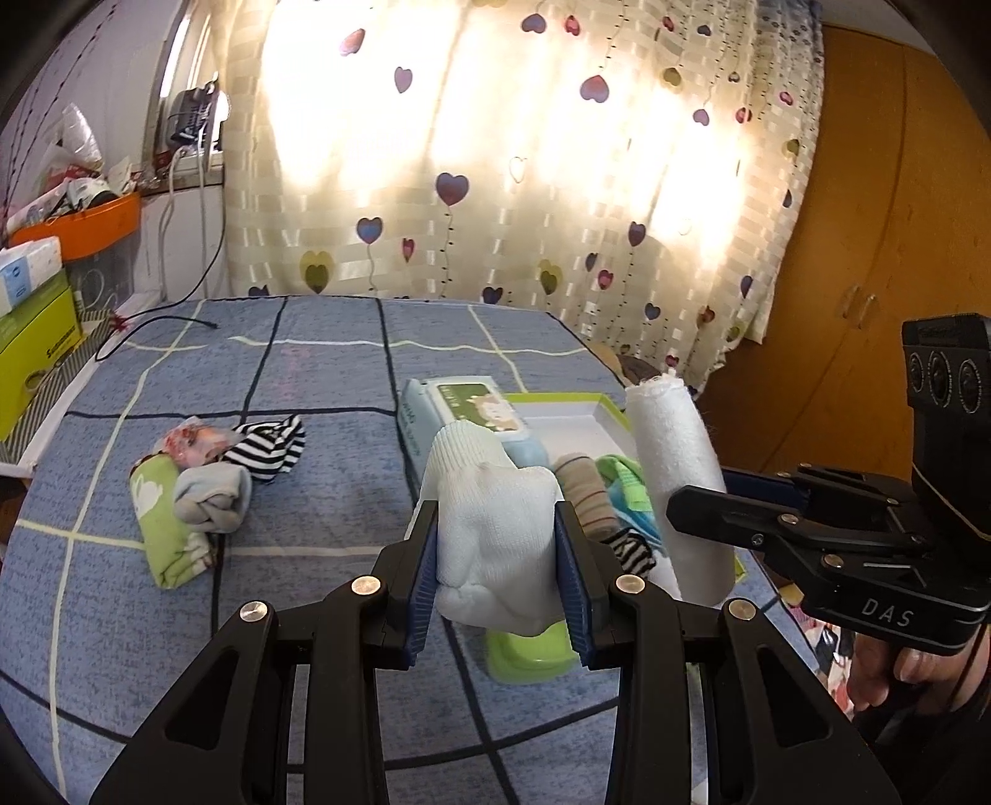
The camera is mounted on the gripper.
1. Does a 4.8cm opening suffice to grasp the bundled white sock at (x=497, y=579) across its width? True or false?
true
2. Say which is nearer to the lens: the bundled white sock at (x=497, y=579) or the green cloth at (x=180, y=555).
Closer: the bundled white sock
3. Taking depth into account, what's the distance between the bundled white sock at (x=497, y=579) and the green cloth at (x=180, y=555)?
Looks like 23.1cm.
